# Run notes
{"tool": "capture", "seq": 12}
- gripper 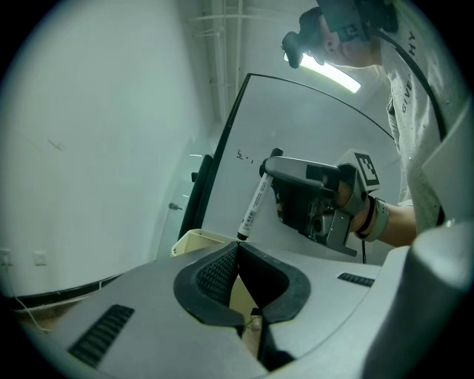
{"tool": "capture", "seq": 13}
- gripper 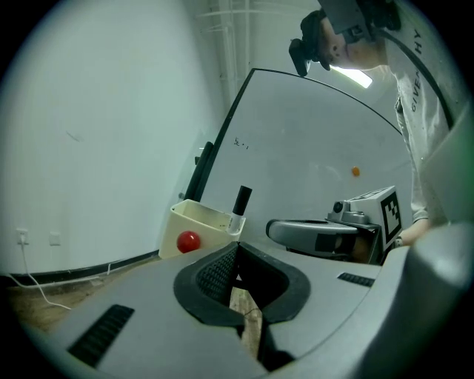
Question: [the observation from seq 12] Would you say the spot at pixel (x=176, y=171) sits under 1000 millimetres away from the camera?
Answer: no

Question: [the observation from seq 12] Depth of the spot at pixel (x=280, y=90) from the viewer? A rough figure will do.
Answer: roughly 408 millimetres

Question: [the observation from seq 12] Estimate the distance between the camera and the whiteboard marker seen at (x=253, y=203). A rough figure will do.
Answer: roughly 148 millimetres

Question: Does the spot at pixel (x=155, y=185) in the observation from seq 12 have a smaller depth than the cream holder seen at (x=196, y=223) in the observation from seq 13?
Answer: no

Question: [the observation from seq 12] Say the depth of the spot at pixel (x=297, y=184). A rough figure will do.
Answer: roughly 126 millimetres

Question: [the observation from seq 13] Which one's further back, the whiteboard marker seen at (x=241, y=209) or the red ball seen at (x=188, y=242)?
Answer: the whiteboard marker

